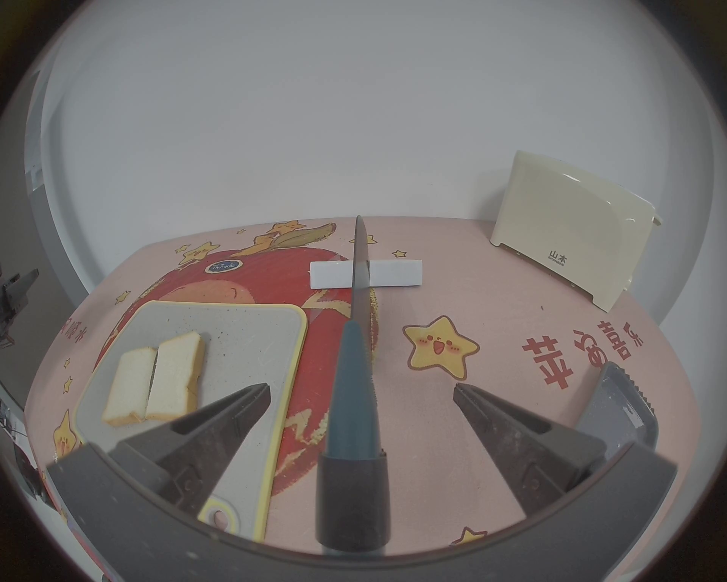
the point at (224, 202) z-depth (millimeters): 357
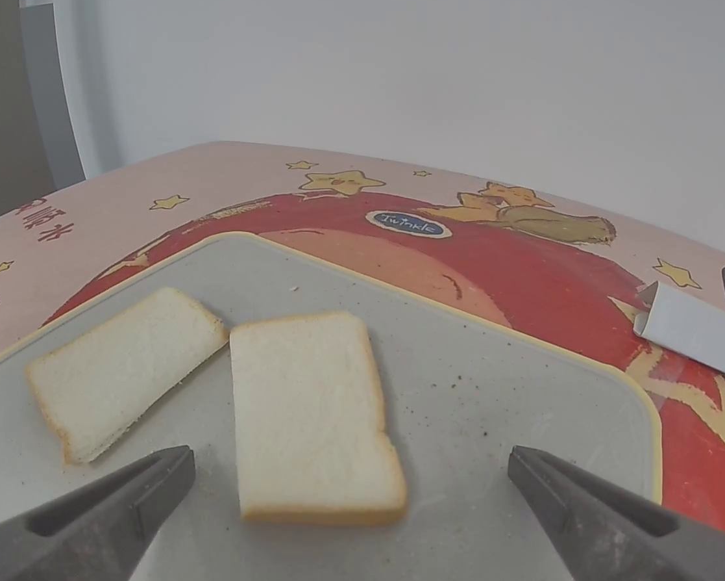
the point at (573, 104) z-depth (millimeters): 278
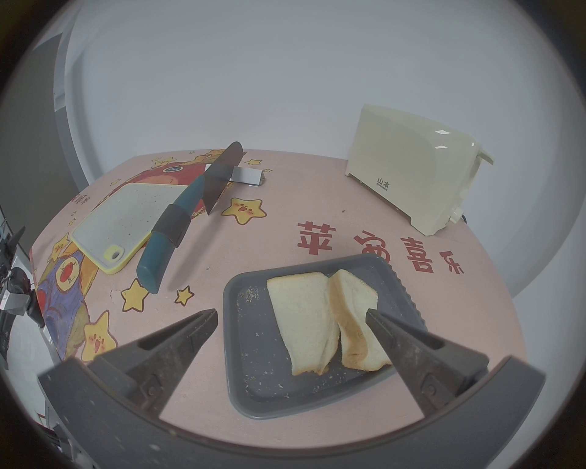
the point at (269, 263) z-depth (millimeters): 161
